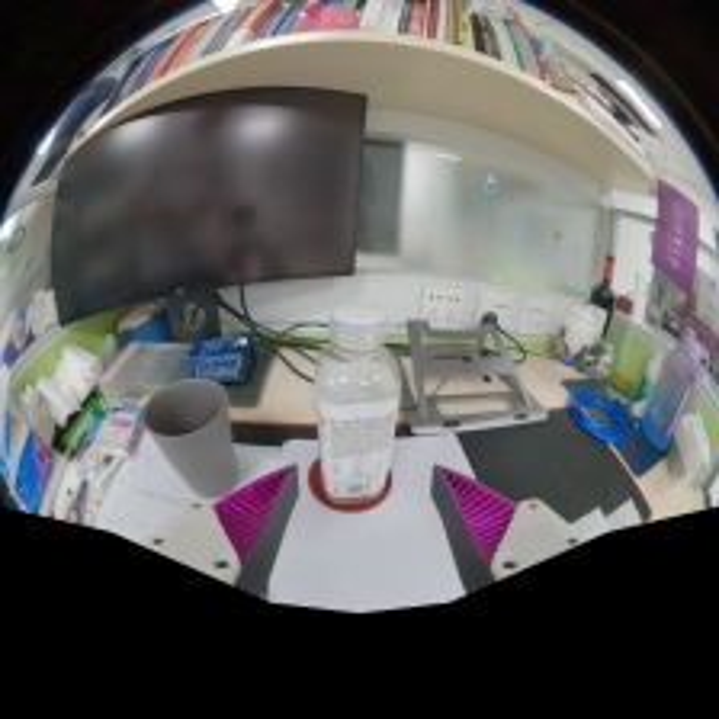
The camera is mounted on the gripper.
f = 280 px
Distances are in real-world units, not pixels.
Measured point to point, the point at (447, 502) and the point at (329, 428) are 10.4cm apart.
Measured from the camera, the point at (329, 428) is 19.4cm away.
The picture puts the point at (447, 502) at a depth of 11.2cm.
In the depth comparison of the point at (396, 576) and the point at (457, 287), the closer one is the point at (396, 576).
